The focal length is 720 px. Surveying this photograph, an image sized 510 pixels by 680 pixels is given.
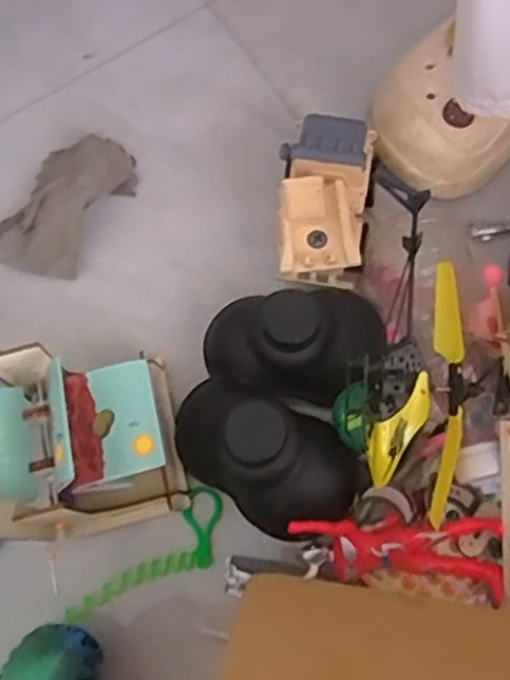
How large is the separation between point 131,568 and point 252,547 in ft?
0.252

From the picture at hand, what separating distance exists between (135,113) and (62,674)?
0.376m

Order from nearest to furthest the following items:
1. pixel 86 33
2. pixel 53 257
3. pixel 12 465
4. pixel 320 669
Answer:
pixel 320 669 → pixel 12 465 → pixel 53 257 → pixel 86 33

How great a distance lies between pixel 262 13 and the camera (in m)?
0.565

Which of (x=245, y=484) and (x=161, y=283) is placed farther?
(x=161, y=283)

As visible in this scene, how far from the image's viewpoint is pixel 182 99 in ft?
1.804

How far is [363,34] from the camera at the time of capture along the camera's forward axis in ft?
1.796

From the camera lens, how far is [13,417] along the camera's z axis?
40.1cm

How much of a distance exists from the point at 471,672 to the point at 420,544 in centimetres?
14.0

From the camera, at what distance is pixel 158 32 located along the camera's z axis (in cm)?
56.2

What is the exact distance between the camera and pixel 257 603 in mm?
291

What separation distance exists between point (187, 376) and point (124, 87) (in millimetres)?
235

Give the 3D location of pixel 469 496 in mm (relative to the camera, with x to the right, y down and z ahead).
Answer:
(130, 94, 439)

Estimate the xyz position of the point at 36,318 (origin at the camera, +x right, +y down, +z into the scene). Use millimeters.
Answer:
(-150, -16, 513)

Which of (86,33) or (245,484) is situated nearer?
(245,484)

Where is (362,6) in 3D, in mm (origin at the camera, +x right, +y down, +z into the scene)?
(86, -268, 557)

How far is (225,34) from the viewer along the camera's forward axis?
560 millimetres

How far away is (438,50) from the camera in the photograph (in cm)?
47.7

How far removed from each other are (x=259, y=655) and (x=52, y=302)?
12.82 inches

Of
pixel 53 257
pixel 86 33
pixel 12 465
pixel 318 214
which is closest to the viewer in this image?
pixel 12 465

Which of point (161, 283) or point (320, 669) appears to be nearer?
point (320, 669)

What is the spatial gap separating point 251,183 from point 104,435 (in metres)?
0.215

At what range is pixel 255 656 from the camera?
0.258m
